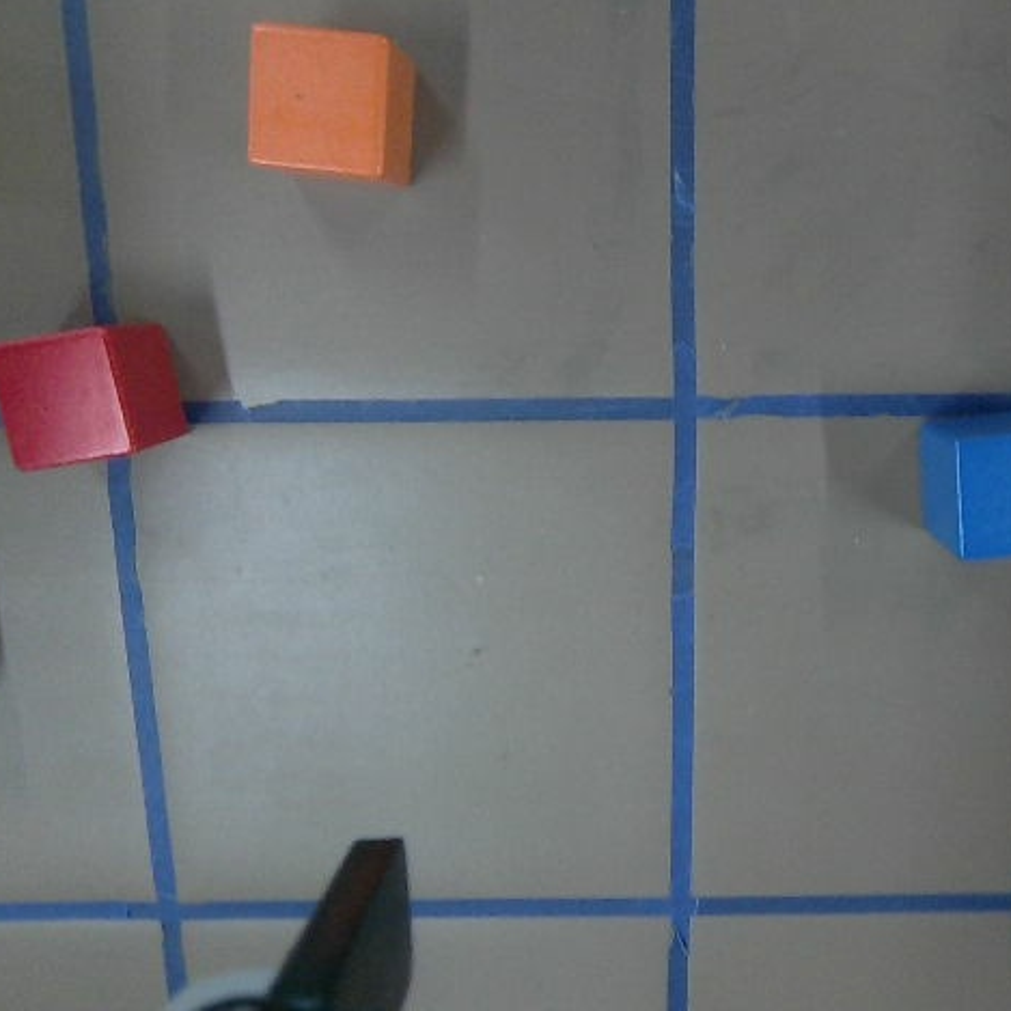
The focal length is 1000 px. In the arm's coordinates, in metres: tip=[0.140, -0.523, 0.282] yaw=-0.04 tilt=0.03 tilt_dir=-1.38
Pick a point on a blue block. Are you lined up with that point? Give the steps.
Blue block: pixel (1003, 473)
Spot straight below the gripper: (655, 531)
Error right in the picture ~ 0.134 m
Error up in the picture ~ 0.028 m
Picture right, in the arm's axes = (cos(yaw), sin(yaw)) = (cos(-0.04), sin(-0.04)) = (0.999, -0.040)
Picture up, in the arm's axes = (-sin(yaw), cos(yaw)) = (0.040, 0.999)
Move = error right * picture right + error up * picture up = 0.134 * (0.999, -0.040) + 0.028 * (0.040, 0.999) = (0.135, 0.023) m
New position = tip + move = (0.140, -0.523) + (0.135, 0.023) = (0.275, -0.500) m
Distance to move = sqrt(0.135**2 + 0.023**2) = 0.137 m
Lined up (within 0.02 m)? 0.137 >= 0.02, so no
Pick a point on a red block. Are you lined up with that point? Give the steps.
Red block: pixel (82, 395)
Spot straight below the gripper: (655, 531)
Error right in the picture ~ -0.216 m
Error up in the picture ~ 0.068 m
Picture right, in the arm's axes = (cos(yaw), sin(yaw)) = (cos(-0.04), sin(-0.04)) = (0.999, -0.040)
Picture up, in the arm's axes = (-sin(yaw), cos(yaw)) = (0.040, 0.999)
Move = error right * picture right + error up * picture up = -0.216 * (0.999, -0.040) + 0.068 * (0.040, 0.999) = (-0.213, 0.077) m
New position = tip + move = (0.140, -0.523) + (-0.213, 0.077) = (-0.073, -0.446) m
Distance to move = sqrt((-0.213)**2 + 0.077**2) = 0.226 m
Lined up (within 0.02 m)? 0.226 >= 0.02, so no
